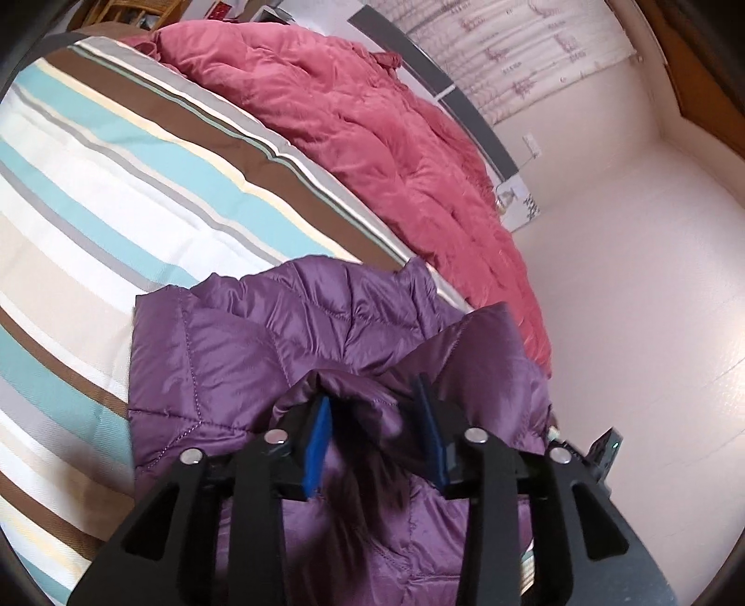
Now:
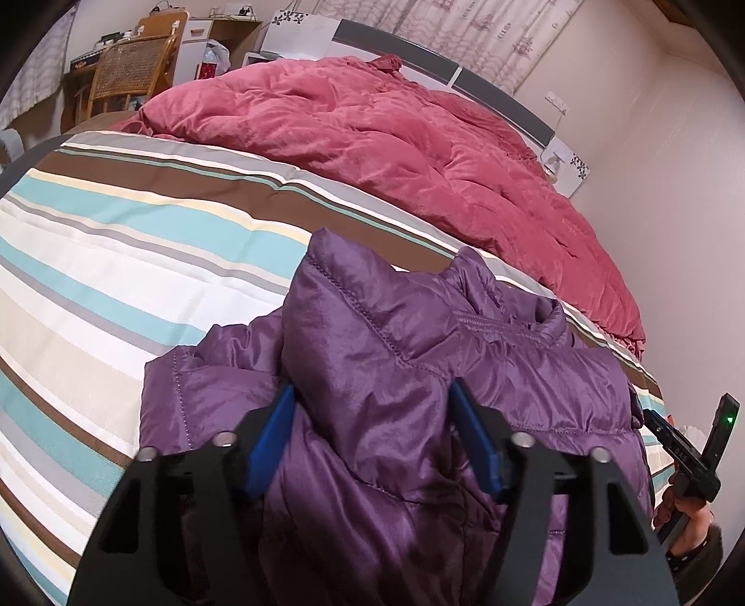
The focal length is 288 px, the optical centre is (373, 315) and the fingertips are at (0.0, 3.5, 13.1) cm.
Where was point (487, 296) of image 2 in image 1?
[428, 302]
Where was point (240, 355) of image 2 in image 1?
[236, 305]
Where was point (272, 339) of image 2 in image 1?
[263, 296]
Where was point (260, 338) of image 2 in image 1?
[254, 294]
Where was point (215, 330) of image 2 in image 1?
[214, 278]
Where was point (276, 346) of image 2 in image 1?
[267, 303]
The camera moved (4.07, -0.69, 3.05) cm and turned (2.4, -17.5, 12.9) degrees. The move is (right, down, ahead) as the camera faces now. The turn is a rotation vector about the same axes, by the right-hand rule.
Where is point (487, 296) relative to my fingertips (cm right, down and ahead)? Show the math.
In image 1: (428, 302)
Lens distortion: too large to triangulate
Depth ≈ 24.7 cm
Right of the camera ≈ 10.3 cm
Down from the camera ≈ -1.7 cm
Offset = (right, down, depth) - fingertips = (10.3, -1.7, 24.7) - (0.0, 3.5, 13.1) = (10.3, -5.2, 11.6) cm
Between the fingers? no
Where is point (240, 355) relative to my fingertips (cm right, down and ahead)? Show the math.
In image 1: (236, 305)
Lens distortion: small
With the camera's turn undone = (236, 305) rotated by (-2.4, 17.5, -12.9) degrees = (334, 336)
Disparity in x = 334 - 240 = 94 px
Pixels from centre = 334 - 373 = -39 px
Depth = (focal length · move right - pixels from centre · move ahead) / disparity = (288 · 4.07 - (-39) · 3.05) / 94 = (1172.16 - (-118.95)) / 94 = 1291.11 / 94 = 13.7 cm
Right of the camera ≈ -6.9 cm
Down from the camera ≈ 2.1 cm
Offset = (right, down, depth) - fingertips = (-6.9, 2.1, 13.7) - (0.0, 3.5, 13.1) = (-6.9, -1.4, 0.6) cm
Between the fingers? no
